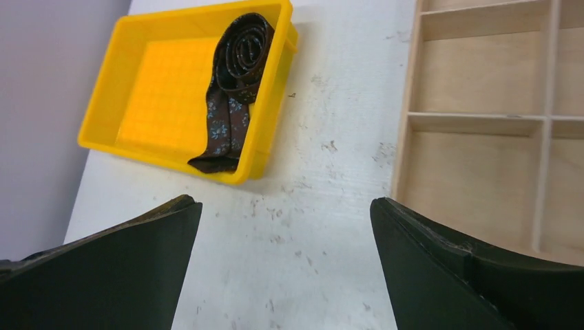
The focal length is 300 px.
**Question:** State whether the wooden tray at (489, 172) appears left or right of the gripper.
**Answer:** right

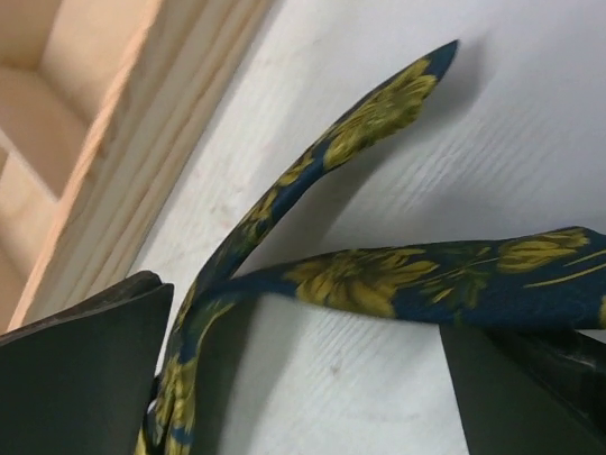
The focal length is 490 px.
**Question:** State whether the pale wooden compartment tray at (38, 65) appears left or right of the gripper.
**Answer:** left

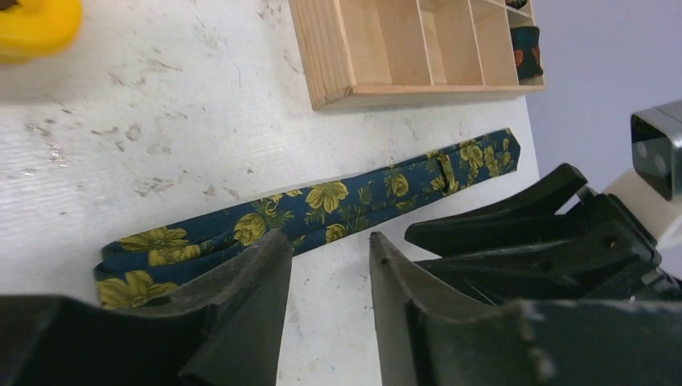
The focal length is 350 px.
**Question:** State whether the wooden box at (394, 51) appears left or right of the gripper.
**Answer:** right

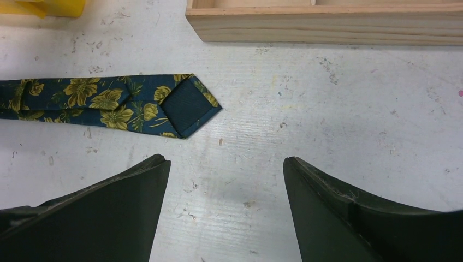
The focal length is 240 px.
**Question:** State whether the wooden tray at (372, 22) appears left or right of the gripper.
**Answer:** right

